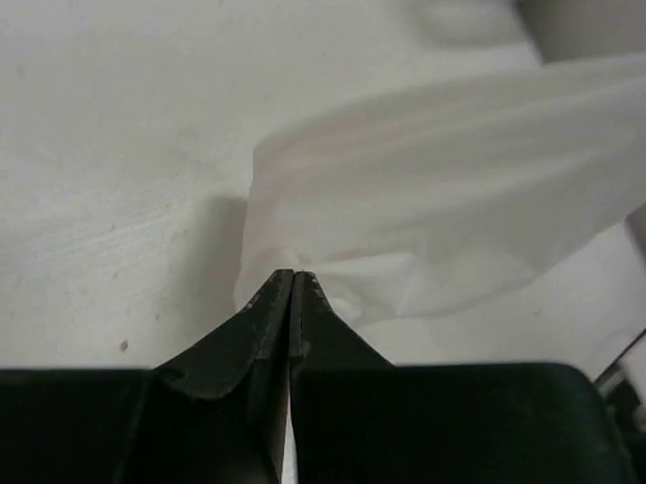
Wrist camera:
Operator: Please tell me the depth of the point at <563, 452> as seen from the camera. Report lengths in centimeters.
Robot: Depth: 3.1 cm.
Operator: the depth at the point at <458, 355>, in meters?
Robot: I'd estimate 0.416 m.
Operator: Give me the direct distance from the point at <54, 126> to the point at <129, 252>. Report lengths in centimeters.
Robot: Around 9.1 cm, point to point.
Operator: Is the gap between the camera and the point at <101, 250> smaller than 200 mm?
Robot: No
